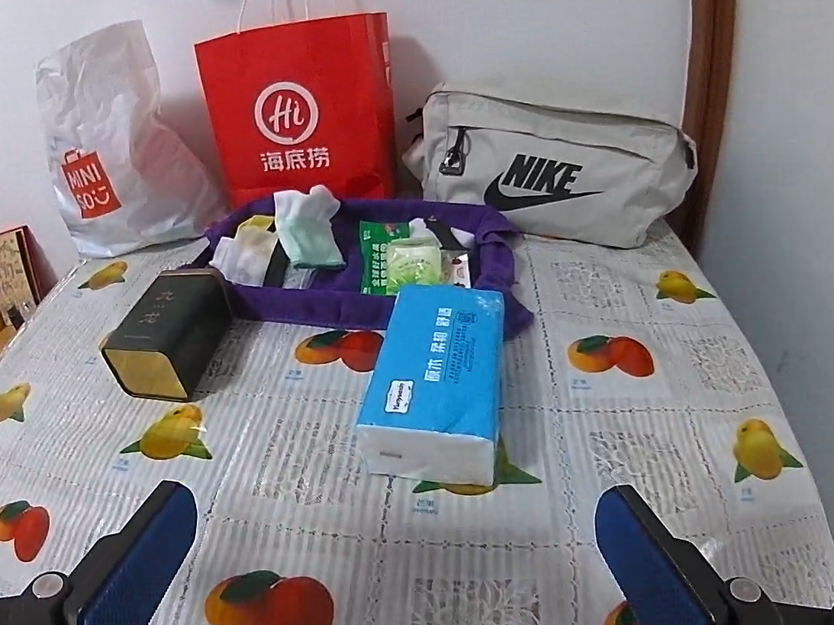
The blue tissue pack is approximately 0.086 m in width.
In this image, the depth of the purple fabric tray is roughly 0.431 m.
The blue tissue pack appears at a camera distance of 0.285 m.
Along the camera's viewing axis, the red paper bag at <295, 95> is 0.506 m out.
